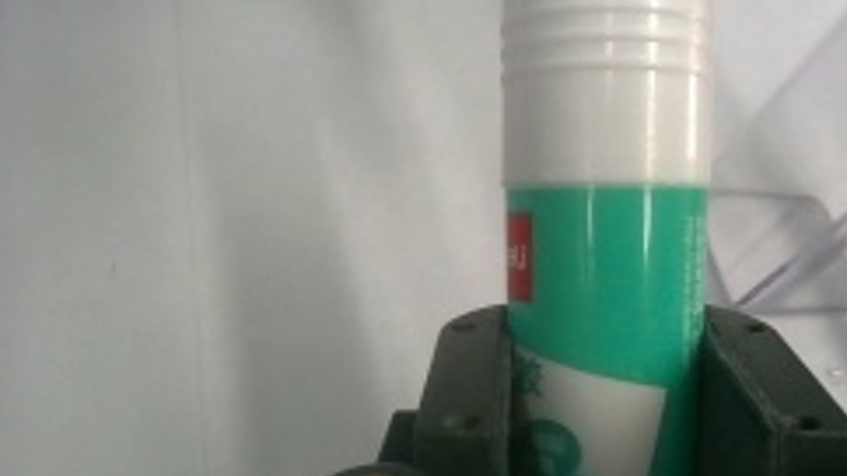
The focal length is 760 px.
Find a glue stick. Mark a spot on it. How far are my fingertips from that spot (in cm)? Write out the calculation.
Where the fingertips would meet: at (594, 372), depth ≈ 11.2 cm
Glue stick: at (603, 5), depth ≈ 8.3 cm
Forward = object depth - fingertip depth = 8.3 - 11.2 = -2.9 cm
Right of the fingertips ≈ -0.1 cm
Down from the fingertips ≈ -4.2 cm
Straight-line distance = √(forward² + right² + down²) = √((-2.9)² + (-0.1)² + (-4.2)²) = 5.1 cm
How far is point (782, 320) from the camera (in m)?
0.221
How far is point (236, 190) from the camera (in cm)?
17.2
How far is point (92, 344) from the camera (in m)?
0.144
